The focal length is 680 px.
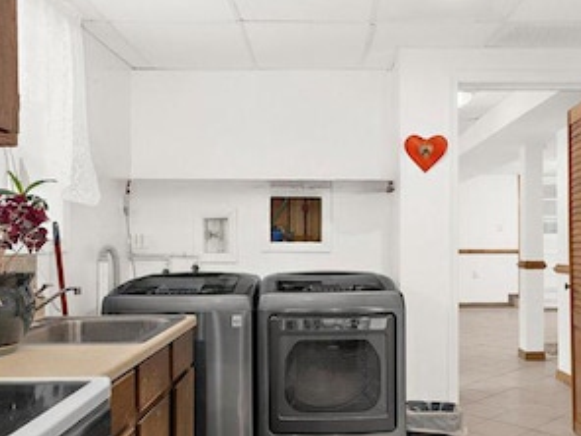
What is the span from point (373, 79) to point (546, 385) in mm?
3035

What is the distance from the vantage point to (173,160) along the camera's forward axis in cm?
418

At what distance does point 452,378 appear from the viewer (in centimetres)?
364

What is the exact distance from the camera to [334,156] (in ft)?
13.7

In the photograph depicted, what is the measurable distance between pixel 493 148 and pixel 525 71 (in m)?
3.61

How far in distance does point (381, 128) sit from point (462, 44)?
2.34 ft

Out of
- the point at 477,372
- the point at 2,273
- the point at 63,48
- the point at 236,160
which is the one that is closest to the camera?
the point at 2,273

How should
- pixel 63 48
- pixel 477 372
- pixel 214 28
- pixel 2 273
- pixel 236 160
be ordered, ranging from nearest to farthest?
pixel 2 273
pixel 63 48
pixel 214 28
pixel 236 160
pixel 477 372

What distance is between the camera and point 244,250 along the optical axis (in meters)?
4.30

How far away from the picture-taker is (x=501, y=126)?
5979 mm

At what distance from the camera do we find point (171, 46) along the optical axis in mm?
3803

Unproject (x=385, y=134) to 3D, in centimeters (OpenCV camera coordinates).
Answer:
(59, -50, 417)

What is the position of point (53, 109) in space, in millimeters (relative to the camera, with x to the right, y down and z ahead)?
(-946, -431, 2831)

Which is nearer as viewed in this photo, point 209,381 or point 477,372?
point 209,381

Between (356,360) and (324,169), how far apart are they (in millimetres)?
1392

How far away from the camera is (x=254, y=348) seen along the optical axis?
3.22 m

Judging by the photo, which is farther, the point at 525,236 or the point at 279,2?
the point at 525,236

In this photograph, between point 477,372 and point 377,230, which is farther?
point 477,372

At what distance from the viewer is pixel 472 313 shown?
10692mm

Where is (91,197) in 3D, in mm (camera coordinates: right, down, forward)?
(-888, -85, 3119)

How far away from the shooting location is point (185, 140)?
4193 mm

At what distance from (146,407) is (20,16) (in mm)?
1581

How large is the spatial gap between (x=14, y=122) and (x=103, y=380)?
94 centimetres
